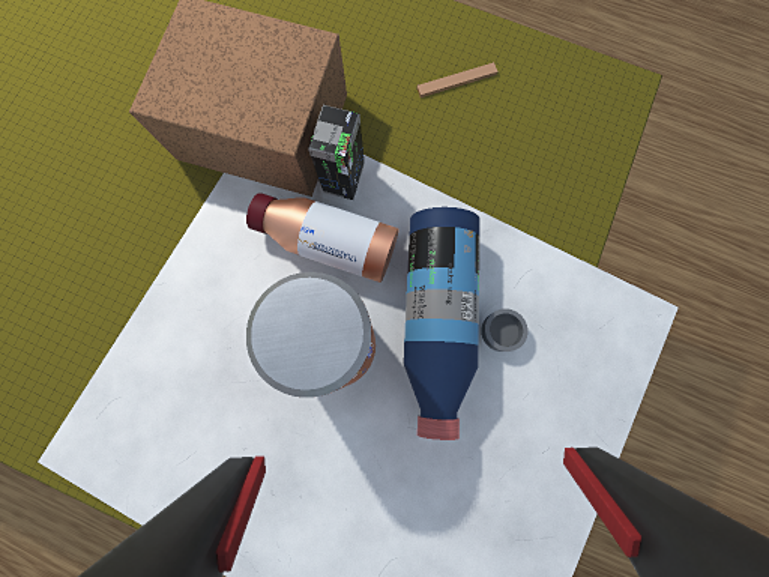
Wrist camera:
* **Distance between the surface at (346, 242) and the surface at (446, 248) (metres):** 0.073
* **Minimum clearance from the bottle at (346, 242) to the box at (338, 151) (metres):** 0.018
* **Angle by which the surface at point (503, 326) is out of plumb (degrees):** 89
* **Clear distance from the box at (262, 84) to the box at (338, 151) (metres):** 0.008
